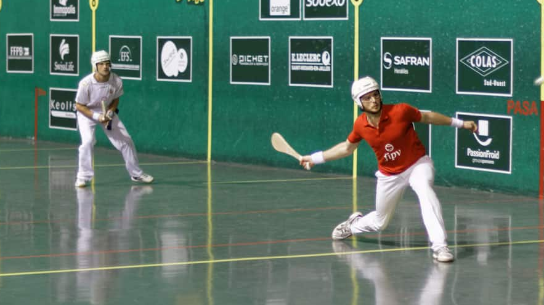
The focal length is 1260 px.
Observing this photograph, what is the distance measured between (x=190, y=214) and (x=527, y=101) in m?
4.12

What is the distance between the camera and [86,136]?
15363mm

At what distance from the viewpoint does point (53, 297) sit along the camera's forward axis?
849 cm

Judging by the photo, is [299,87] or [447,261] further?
[299,87]

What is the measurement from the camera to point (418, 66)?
15493 millimetres

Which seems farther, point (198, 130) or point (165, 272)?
point (198, 130)

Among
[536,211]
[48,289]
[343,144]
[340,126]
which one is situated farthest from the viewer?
[340,126]

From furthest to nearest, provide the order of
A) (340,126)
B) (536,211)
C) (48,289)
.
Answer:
(340,126) → (536,211) → (48,289)

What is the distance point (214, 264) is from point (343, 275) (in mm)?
1083

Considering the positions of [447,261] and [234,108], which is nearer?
[447,261]

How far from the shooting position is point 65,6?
21.3 m

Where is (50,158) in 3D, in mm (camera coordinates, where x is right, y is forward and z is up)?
(-3324, 18948, -88)

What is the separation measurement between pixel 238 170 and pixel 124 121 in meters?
3.40

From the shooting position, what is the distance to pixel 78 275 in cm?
932

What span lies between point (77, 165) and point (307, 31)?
3.79 meters

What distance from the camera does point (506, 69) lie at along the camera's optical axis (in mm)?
14409

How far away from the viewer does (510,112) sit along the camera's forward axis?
567 inches

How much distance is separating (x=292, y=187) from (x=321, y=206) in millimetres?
1838

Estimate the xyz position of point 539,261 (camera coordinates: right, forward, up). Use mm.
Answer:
(2108, 9950, -855)

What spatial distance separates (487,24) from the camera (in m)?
14.6

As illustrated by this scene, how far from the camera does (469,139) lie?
1495cm

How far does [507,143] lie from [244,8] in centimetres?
494

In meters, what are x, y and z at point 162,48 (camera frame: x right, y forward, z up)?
(-1.67, 19.34, 1.60)
